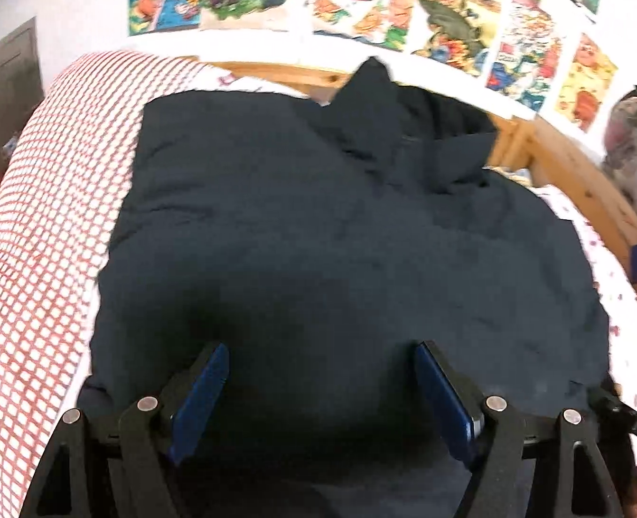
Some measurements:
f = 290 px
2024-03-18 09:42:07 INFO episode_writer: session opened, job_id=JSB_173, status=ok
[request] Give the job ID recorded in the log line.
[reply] JSB_173
[request] Estimate how far from the lens pixel (536, 84) is.
[reply] The z-distance from the camera to pixel (536, 84) is 622 millimetres.
[request] How long would a straight line from the wooden headboard at pixel (279, 72) to pixel (224, 169) be?
[reply] Pixel (224, 169) lies at a distance from the wooden headboard at pixel (279, 72) of about 619 millimetres.
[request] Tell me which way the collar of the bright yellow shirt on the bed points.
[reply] The shirt is black, not yellow; its collar points toward the headboard.
[request] Answer this for the image: pixel (498, 202) closer to the camera than the wooden headboard at pixel (279, 72)? Answer yes or no.
[reply] Yes
[request] Of pixel (220, 60) and pixel (224, 169), which has the smaller depth?
[reply] Between pixel (220, 60) and pixel (224, 169), the one more in the foreground is pixel (224, 169).
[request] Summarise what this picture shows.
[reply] A black collared garment lies spread on a bed with a wooden headboard, with two black and blue gripper jaws in the foreground.
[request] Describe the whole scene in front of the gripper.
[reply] A black collared garment is spread out on a bed, with a red-and-white patterned fabric on the left and a wooden headboard behind it. Colourful illustrated pictures hang on the white wall above. Two black gripper jaws with dark blue pads reach in from the bottom of the view.
